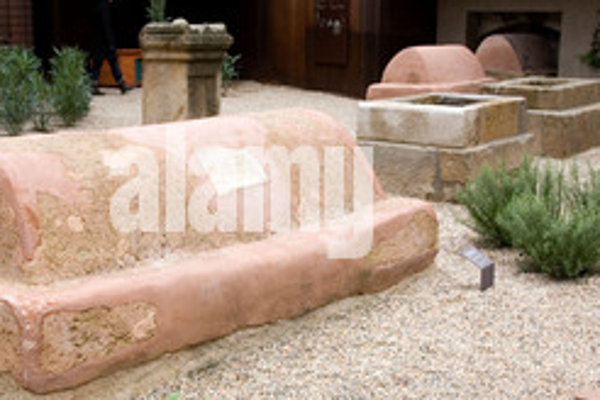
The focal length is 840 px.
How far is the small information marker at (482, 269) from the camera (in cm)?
430.9
